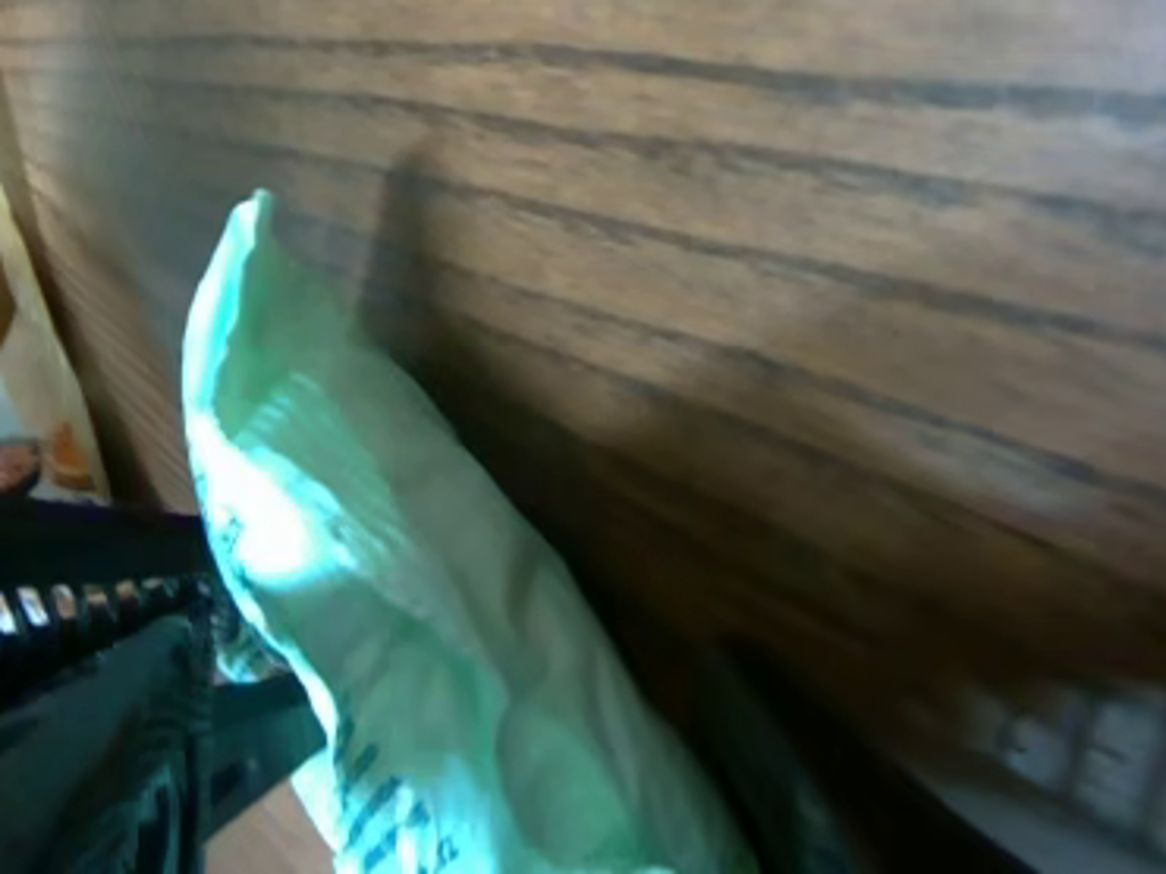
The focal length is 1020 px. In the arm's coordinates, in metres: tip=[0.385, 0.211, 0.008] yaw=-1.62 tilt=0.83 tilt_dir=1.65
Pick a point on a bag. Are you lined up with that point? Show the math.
Bag: at (501, 765)
Where the gripper would land if lowered straight down: (479, 678)
Gap right in the image ~ 0.008 m
Gap up in the image ~ -0.001 m
Image right, in the arm's axes = (cos(yaw), sin(yaw)) = (cos(-1.62), sin(-1.62)) = (-0.049, -0.999)
Image up, in the arm's axes = (-sin(yaw), cos(yaw)) = (0.999, -0.049)
Move = gap right * image right + gap up * image up = 0.008 * (-0.049, -0.999) + (-0.001) * (0.999, -0.049) = (-0.001, -0.008) m
New position = tip + move = (0.385, 0.211) + (-0.001, -0.008) = (0.384, 0.203) m
Length of the move = sqrt((-0.001)**2 + (-0.008)**2) = 0.008 m
Lined up (within 0.02 m)? 0.008 < 0.02, so yes
